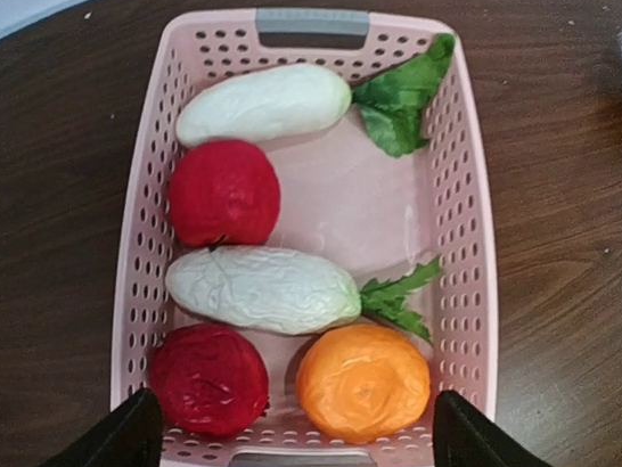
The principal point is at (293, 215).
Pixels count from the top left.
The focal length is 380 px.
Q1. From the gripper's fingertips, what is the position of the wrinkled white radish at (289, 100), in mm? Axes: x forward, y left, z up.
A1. (162, 3, 132)

